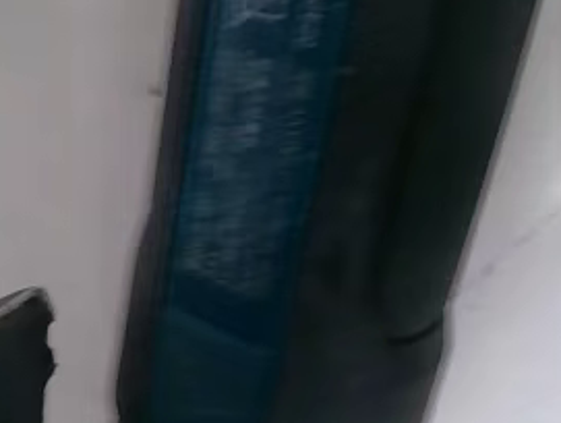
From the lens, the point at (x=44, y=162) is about 4 inches away.
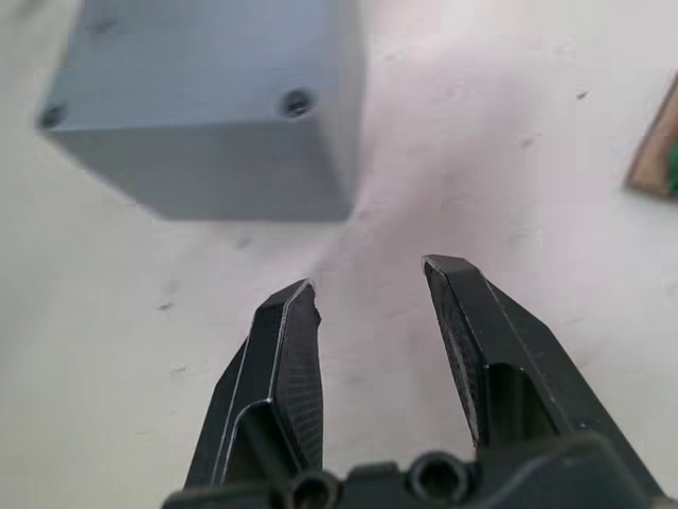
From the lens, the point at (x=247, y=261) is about 6 inches away.
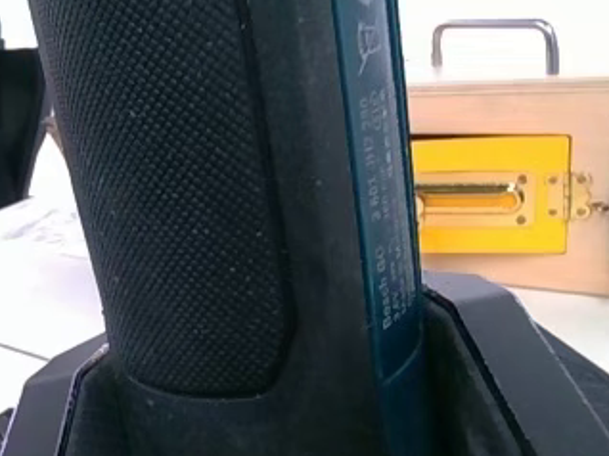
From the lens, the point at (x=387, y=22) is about 3 inches away.
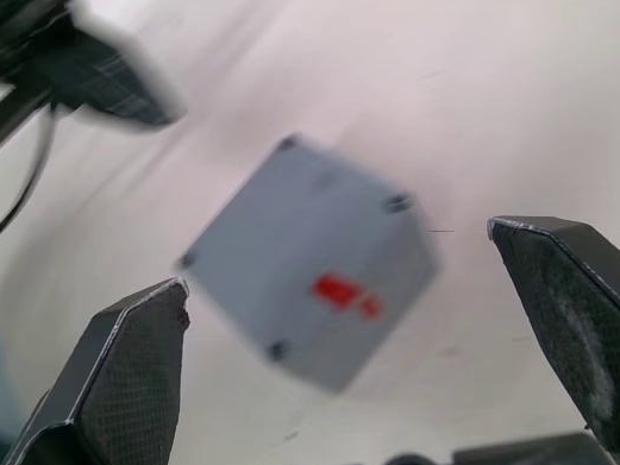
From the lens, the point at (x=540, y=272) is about 3 inches away.
